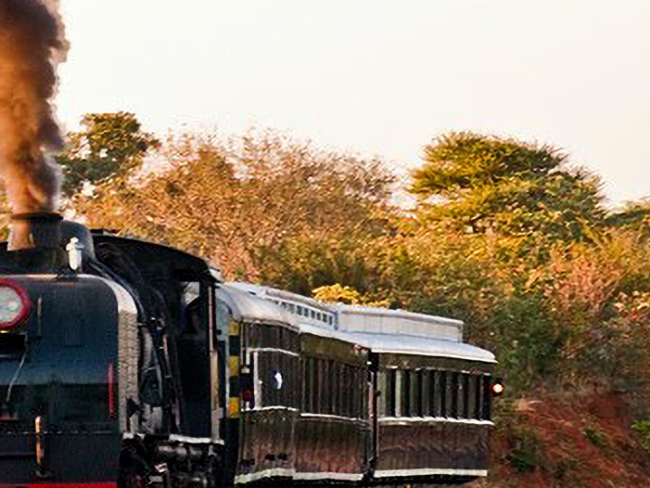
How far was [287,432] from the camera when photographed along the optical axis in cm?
2514

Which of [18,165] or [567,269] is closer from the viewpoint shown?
[18,165]

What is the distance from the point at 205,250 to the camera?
58.0m

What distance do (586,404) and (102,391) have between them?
3739cm

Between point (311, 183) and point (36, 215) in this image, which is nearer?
point (36, 215)

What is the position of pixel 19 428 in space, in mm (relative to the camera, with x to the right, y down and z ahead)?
(-2813, 1697, 19211)

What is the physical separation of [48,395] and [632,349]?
1570 inches

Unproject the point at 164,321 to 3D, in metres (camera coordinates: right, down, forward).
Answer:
(-1.67, 0.81, 21.74)

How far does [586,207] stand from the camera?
7794cm

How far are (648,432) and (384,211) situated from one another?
17.4 meters

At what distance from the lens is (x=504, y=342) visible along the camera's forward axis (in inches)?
2148

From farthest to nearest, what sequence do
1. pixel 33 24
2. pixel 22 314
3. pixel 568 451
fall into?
pixel 568 451
pixel 33 24
pixel 22 314

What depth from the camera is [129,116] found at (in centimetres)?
7713

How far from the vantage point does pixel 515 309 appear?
54.6 m

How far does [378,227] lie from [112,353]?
1890 inches

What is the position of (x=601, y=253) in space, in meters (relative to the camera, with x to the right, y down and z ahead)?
(7.95, 0.28, 60.20)

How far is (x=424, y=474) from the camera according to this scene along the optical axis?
3234 cm

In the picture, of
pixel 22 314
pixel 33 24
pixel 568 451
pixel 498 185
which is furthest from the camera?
pixel 498 185

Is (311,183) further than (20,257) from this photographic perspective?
Yes

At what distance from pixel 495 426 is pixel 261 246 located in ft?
35.6

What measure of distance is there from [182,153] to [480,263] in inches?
377

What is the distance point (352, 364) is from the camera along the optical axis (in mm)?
28632

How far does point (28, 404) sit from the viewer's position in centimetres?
1927
